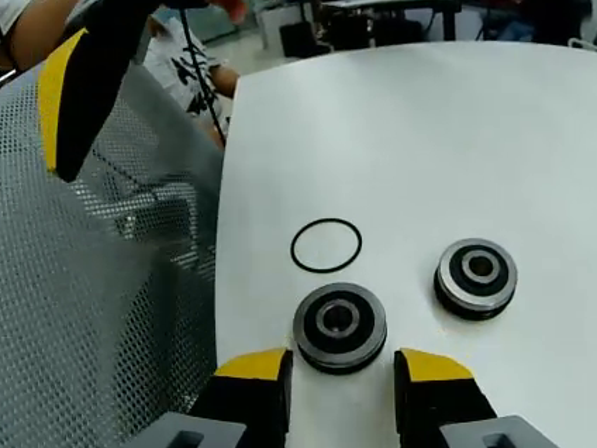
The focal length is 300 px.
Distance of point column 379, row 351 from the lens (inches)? approximately 5 inches
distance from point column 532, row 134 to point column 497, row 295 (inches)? approximately 8 inches
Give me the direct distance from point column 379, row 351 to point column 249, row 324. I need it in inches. approximately 3 inches
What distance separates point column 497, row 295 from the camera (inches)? approximately 4 inches
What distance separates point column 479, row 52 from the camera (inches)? approximately 16 inches
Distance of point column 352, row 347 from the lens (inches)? approximately 5 inches
